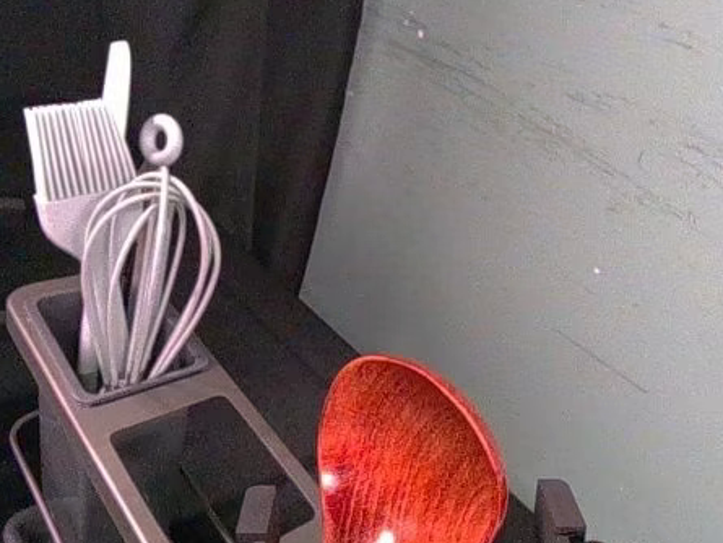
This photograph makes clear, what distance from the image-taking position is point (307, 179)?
0.909m

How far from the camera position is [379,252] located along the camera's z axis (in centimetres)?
91.6

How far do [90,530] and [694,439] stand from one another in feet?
1.977

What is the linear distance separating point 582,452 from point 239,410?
62.5 centimetres

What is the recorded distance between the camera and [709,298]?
615 millimetres

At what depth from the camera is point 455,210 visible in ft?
2.632

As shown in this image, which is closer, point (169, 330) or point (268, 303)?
point (169, 330)

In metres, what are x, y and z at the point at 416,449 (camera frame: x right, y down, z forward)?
(0.016, 0.050, 0.180)

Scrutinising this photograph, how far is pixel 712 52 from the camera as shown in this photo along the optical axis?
0.561 metres

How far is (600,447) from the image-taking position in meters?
0.739

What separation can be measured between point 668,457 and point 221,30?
0.718m

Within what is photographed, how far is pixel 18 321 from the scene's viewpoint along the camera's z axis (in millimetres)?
246

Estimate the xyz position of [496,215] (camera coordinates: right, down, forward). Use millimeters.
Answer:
(161, -67, 763)

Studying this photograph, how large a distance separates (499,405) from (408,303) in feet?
0.607

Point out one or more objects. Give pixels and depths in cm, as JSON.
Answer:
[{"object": "spoon", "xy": [405, 480], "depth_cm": 18.3}]

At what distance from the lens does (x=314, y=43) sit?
2.668 feet

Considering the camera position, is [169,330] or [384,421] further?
[169,330]

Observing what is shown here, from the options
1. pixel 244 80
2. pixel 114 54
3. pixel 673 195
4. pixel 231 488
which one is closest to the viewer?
pixel 231 488
